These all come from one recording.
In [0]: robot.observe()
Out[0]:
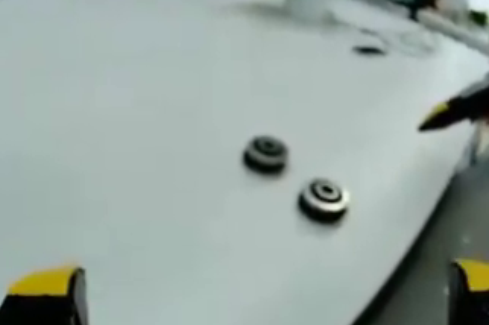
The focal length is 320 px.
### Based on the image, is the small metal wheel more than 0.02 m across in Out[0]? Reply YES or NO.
YES.

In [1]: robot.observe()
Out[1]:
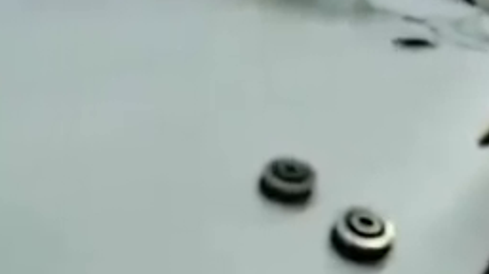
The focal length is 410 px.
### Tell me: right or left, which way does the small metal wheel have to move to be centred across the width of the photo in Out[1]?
Left.

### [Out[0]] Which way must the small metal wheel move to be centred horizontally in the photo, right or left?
Left.

